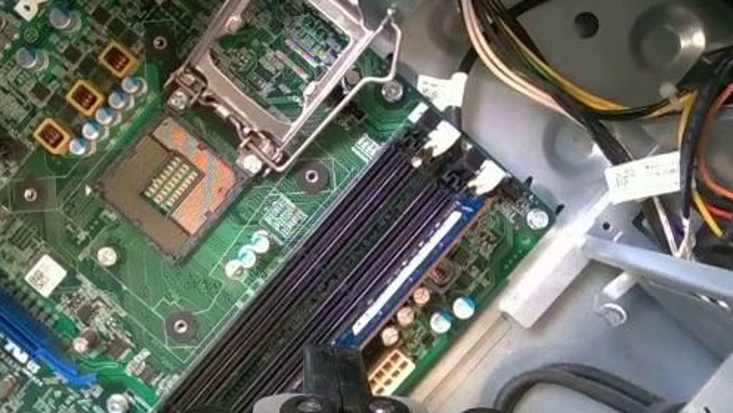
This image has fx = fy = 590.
1. Suppose the ram is moved to where the open processor socket now sits. Which way does it go in the image, right or left?
left
2. Which direction, left or right in the image, do you nudge the open processor socket to move it farther from the ram?
left
